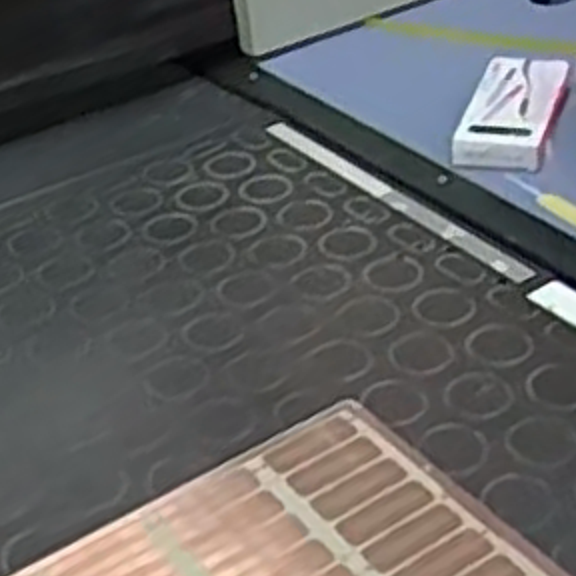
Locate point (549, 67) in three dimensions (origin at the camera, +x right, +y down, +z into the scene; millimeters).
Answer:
(241, -204, 1122)

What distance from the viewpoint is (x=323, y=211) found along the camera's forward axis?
38.63 inches

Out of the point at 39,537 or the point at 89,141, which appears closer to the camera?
the point at 39,537

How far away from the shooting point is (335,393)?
0.784 meters

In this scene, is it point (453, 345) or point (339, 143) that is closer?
point (453, 345)

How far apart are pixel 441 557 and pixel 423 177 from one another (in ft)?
1.352

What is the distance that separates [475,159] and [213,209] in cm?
22.0

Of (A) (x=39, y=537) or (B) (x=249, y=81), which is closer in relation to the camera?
(A) (x=39, y=537)

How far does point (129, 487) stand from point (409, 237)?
0.317 meters

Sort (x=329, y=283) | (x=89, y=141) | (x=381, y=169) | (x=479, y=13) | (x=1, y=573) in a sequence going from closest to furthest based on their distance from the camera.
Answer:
(x=1, y=573)
(x=329, y=283)
(x=381, y=169)
(x=89, y=141)
(x=479, y=13)

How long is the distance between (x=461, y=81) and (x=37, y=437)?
1.780 ft

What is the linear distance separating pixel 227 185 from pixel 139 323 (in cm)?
19.6

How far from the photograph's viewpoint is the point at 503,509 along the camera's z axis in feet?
2.275

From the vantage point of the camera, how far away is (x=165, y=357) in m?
0.833

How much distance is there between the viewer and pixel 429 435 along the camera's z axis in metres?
0.749

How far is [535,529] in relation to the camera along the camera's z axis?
2.216 feet

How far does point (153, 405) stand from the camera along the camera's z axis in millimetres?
791

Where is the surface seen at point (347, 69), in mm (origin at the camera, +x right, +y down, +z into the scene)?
(58, -214, 1196)

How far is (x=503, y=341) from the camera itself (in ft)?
2.684

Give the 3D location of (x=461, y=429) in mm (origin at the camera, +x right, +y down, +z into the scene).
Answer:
(103, 84, 747)

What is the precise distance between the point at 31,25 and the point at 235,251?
75.5 cm

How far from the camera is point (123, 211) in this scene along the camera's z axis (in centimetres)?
100.6

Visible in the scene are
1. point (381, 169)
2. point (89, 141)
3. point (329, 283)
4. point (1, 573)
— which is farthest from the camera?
point (89, 141)
